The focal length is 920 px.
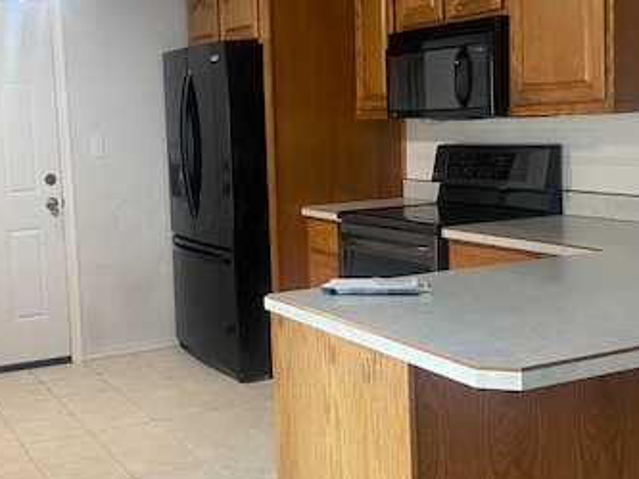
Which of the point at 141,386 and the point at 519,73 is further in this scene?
the point at 141,386

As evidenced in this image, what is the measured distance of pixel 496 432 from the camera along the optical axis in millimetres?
1893

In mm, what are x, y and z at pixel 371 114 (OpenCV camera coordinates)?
(247, -610, 4496)

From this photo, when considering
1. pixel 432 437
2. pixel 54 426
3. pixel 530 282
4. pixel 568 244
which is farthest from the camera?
pixel 54 426

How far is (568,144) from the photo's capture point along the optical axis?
3.83 metres

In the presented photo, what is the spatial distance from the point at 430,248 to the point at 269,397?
3.65 ft

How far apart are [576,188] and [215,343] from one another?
1.94m

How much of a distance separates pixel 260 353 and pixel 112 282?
1.01m

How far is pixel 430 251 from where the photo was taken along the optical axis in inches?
146

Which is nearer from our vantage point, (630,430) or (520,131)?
(630,430)

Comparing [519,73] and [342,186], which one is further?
[342,186]

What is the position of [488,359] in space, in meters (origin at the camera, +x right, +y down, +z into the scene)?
(0.28, 0.20, 1.60)

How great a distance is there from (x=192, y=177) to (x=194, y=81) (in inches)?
19.4

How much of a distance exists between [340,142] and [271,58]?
0.57 m

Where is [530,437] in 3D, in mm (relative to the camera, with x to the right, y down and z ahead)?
(426, 403, 1937)

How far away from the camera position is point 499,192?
161 inches

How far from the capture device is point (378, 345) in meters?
1.79

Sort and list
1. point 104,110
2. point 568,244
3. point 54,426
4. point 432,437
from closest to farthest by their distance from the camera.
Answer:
point 432,437 < point 568,244 < point 54,426 < point 104,110

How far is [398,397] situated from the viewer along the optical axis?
1793 mm

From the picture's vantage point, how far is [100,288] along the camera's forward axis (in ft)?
16.4

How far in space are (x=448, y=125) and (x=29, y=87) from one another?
2157 mm

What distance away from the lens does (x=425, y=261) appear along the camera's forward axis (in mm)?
3754

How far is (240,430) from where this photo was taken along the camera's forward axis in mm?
3843
